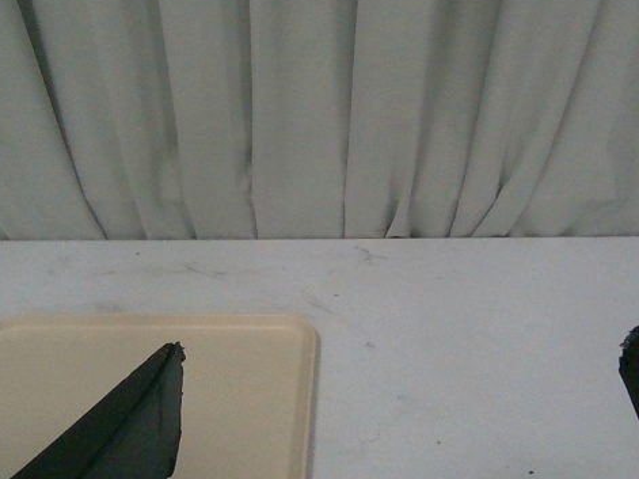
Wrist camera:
Which is the far one, the surface at (x=79, y=468) or the plate at (x=242, y=409)? Reply in plain English.

Checking the surface at (x=79, y=468) against the plate at (x=242, y=409), the farther from the camera turns out to be the plate at (x=242, y=409).

Report the depth value at the surface at (x=305, y=35). (Unit: inches) Reply in plain English.

Relative to the camera, the surface at (x=305, y=35) sits at a depth of 18.9 in.

Report the depth value at the surface at (x=471, y=224). (Unit: inches) Reply in plain English.

Looking through the camera, the surface at (x=471, y=224) is about 24.2 in away.

